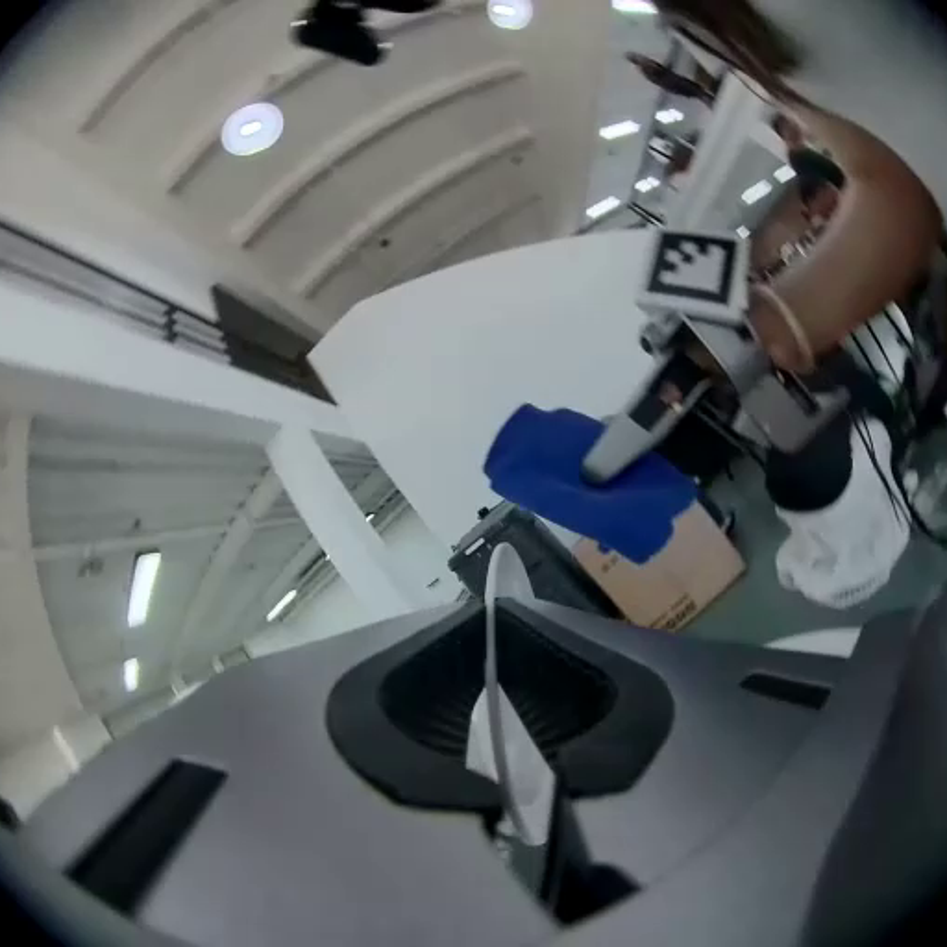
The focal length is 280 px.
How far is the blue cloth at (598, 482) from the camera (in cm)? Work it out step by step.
True span ≈ 14.1 cm
Opposite edges: (499, 433), (671, 519)
Span in the image = √((671 − 499)² + (519 − 433)²) = 192 px
Distance = focal length × true span / span in the image = 280 × 14.1 / 192 = 20.6 cm
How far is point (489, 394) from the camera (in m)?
2.382
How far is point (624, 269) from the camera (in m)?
2.280
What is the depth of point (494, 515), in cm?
165.2
